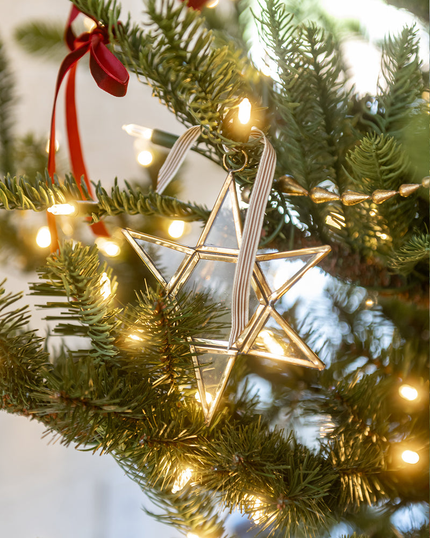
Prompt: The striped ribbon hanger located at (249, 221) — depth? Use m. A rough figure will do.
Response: Roughly 0.30 metres from the viewpoint.

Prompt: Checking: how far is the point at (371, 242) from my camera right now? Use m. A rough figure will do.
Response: Its depth is about 0.36 metres.

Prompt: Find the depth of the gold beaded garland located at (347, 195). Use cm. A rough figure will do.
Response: Depth: 32 centimetres.

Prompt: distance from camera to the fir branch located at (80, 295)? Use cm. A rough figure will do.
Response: About 29 centimetres.

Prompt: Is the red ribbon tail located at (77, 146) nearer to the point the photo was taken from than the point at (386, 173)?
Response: No.

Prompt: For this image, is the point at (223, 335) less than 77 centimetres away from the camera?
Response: Yes.

